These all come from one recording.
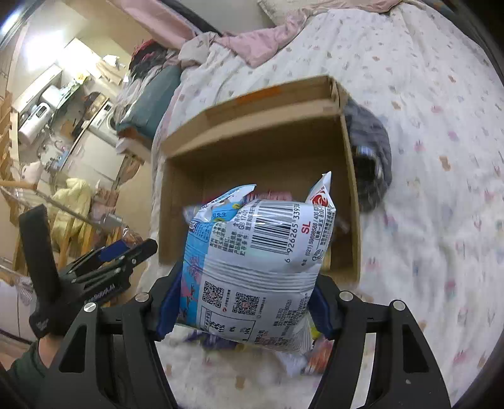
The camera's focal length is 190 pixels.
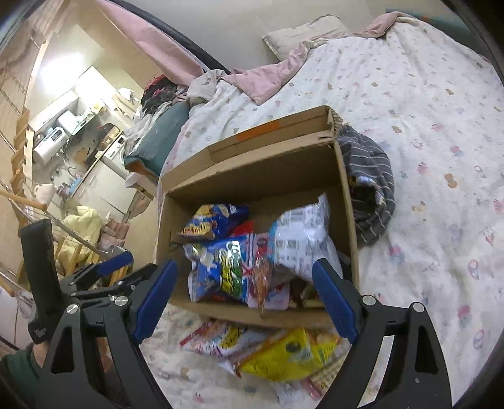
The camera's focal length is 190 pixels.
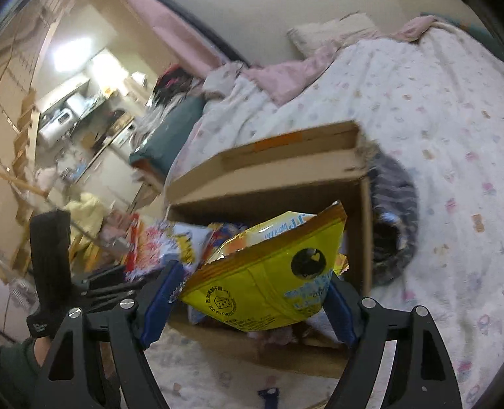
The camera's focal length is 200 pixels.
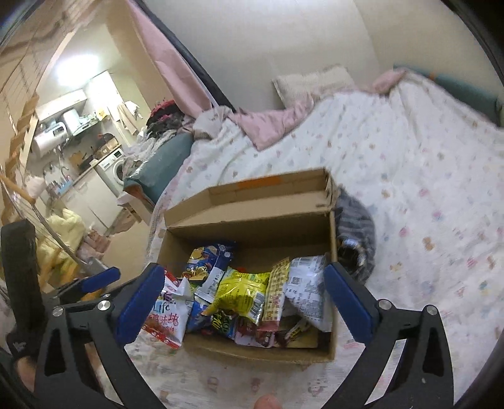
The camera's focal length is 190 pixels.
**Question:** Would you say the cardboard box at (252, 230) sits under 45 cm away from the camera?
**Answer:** Yes

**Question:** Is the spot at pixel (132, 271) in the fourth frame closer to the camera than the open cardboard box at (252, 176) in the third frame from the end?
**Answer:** No

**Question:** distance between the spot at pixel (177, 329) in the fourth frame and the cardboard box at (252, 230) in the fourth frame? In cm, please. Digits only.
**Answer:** 18.1

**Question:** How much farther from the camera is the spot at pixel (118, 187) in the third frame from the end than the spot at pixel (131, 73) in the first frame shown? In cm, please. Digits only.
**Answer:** 162.9

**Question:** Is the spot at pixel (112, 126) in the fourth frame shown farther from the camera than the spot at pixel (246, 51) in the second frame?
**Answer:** Yes

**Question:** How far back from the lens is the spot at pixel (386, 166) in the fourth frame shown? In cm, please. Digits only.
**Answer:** 38.9

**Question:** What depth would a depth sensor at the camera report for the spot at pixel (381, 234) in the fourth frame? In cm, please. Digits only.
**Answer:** 28.9

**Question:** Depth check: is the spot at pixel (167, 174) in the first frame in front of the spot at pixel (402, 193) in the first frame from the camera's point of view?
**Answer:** No

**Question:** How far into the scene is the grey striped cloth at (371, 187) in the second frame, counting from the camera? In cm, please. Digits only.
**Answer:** 21.0

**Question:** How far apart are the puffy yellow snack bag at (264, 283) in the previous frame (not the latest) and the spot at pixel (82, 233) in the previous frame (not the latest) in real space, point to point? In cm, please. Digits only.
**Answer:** 159.4

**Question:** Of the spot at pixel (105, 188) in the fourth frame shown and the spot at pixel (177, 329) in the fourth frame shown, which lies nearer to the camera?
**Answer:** spot at pixel (177, 329) in the fourth frame shown

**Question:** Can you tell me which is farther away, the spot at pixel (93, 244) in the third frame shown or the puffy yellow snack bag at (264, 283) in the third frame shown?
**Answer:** spot at pixel (93, 244) in the third frame shown

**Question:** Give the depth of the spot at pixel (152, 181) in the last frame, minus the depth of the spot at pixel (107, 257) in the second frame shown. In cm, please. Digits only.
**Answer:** -66.9

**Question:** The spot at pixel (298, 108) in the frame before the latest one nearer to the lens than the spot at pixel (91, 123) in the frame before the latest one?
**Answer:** Yes

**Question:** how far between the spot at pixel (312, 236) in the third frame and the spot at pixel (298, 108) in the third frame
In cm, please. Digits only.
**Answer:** 57.0

